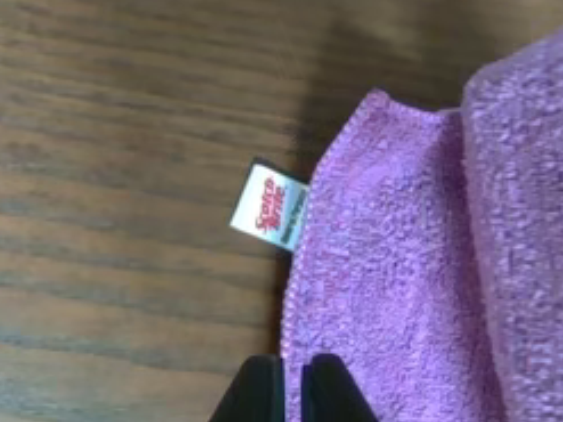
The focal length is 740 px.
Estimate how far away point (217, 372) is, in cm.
21.7
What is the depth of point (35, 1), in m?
0.21
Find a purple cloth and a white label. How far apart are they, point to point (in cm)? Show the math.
Purple cloth: at (520, 293), depth ≈ 17.2 cm
White label: at (267, 215), depth ≈ 22.7 cm
Difference in the image plane ≈ 6.1 cm
Depth difference = 22.7 − 17.2 = 5.5 cm
Total distance = √(difference in the image plane² + depth difference²) = √(6.1² + 5.5²) = 8.2 cm
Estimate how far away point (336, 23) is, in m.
0.24
